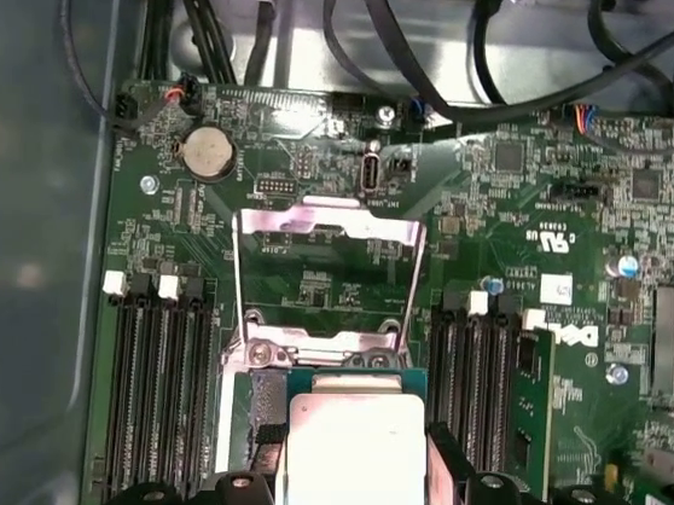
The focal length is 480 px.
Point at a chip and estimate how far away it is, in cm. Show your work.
Position in the image: (646, 181)
Edge pixels: (646, 169), (646, 199)
Span in pixels = 199 − 169 = 30 px
Actual span ≈ 1.3 cm
Depth = focal length × actual span ÷ span in pixels = 480 × 1.3 ÷ 30 = 20.8 cm
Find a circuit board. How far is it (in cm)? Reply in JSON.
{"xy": [539, 214], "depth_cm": 19.6}
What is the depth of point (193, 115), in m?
0.197
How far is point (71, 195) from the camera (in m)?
0.173
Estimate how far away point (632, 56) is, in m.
0.183
